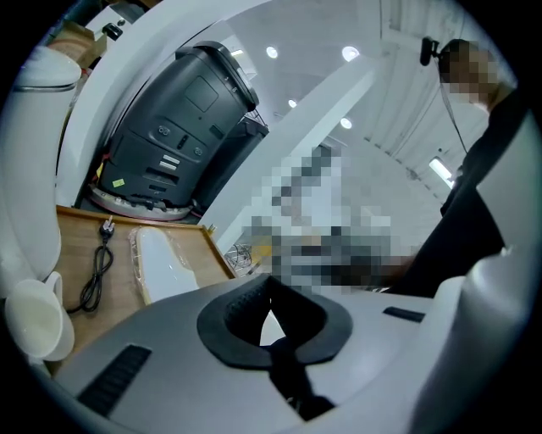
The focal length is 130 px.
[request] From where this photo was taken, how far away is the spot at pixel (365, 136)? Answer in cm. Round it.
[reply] I'd say 184 cm.
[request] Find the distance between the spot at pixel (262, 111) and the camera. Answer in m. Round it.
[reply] I'd say 4.50 m.
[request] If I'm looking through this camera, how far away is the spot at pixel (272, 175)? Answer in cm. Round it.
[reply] I'd estimate 71 cm.
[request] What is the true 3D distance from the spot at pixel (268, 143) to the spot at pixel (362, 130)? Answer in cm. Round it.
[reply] 225 cm
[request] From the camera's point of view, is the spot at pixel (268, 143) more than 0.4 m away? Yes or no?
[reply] yes
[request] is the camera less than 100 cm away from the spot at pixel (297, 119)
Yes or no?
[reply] yes
